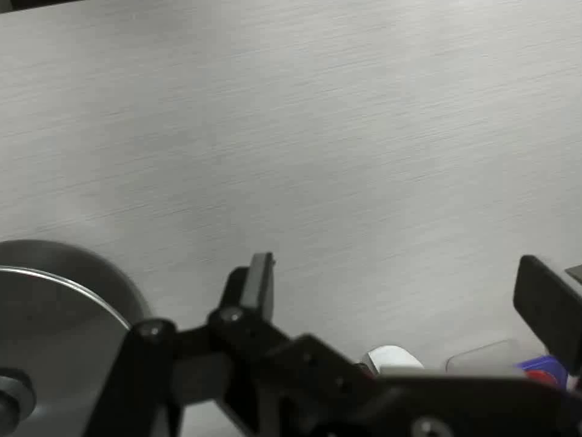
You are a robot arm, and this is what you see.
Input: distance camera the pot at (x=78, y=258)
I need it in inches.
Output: Looks like 18.6 inches.
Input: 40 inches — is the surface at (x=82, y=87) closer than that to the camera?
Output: Yes.
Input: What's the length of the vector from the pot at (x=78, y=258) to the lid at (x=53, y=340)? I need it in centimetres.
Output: Somewhere around 8.8 centimetres.
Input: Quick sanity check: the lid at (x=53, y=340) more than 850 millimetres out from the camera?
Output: No.
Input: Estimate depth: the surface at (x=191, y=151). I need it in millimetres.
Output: It's about 497 millimetres away.
